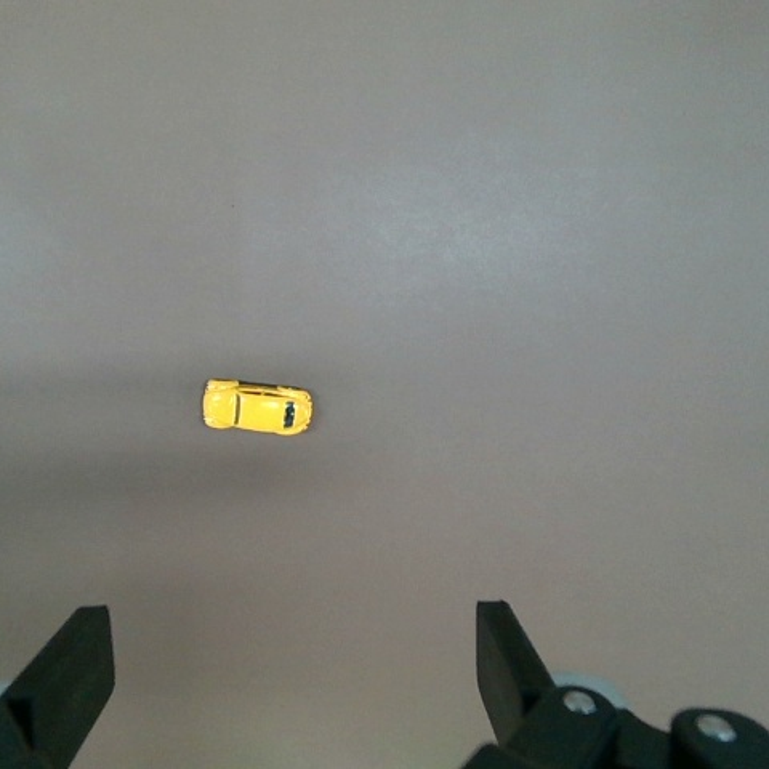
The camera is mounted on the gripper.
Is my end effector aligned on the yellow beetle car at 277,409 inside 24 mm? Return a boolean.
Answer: false
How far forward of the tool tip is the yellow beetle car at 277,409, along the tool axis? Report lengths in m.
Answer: 0.420
